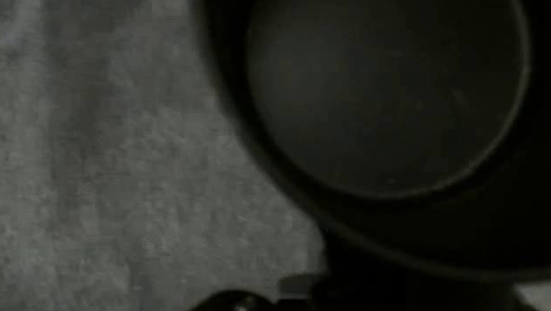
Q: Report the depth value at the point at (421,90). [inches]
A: 6.7 in
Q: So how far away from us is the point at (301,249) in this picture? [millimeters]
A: 251 mm
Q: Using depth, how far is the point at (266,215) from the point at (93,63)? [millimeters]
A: 85 mm
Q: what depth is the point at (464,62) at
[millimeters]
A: 168 mm
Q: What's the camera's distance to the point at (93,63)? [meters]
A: 0.236 m
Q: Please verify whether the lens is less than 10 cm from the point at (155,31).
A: No
